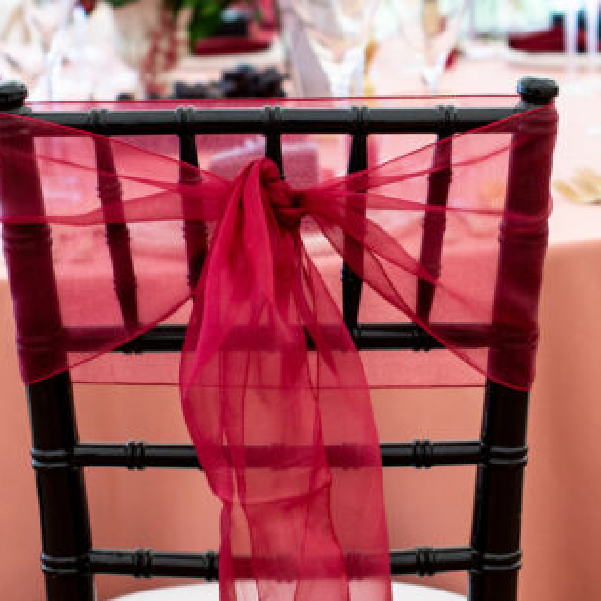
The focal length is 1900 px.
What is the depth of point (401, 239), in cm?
139.5
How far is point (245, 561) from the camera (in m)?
1.422
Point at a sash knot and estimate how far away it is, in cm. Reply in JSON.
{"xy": [281, 197], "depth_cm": 136.3}
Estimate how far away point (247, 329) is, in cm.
138.1
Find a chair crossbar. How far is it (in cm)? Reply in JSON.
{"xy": [275, 121], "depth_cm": 134.0}
